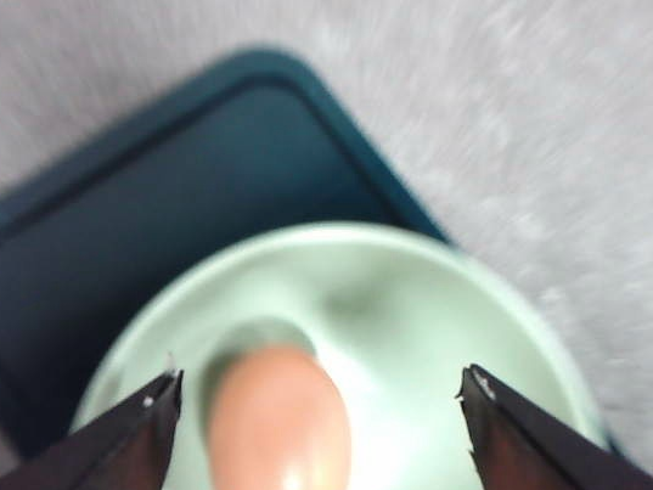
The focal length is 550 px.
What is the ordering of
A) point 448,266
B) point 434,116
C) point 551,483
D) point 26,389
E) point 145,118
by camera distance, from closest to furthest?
point 551,483 < point 448,266 < point 26,389 < point 145,118 < point 434,116

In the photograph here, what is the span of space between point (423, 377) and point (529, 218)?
8.5 centimetres

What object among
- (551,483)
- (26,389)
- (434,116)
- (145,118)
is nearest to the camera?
(551,483)

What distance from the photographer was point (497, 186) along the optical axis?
0.761 feet

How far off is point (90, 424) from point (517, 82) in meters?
0.219

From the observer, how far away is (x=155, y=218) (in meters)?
0.208

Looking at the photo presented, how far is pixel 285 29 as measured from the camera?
0.779 feet

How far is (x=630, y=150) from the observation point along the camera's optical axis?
0.244m

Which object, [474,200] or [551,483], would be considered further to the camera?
[474,200]

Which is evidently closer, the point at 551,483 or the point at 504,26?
the point at 551,483

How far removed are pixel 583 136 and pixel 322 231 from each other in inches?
5.87

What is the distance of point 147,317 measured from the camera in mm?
144

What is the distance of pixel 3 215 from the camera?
19.8 centimetres

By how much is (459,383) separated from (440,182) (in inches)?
3.31

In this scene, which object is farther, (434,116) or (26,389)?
(434,116)

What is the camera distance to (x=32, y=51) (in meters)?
0.222

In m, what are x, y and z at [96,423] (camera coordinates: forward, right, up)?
(0.100, -0.041, -0.032)

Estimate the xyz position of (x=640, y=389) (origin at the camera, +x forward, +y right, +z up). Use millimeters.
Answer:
(219, 124, -57)

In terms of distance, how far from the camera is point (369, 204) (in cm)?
22.0

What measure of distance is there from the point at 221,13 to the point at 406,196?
0.362 feet

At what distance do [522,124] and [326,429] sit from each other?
6.09 inches

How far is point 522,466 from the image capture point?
0.317ft

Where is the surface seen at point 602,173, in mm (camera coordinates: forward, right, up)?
(239, 119, 31)
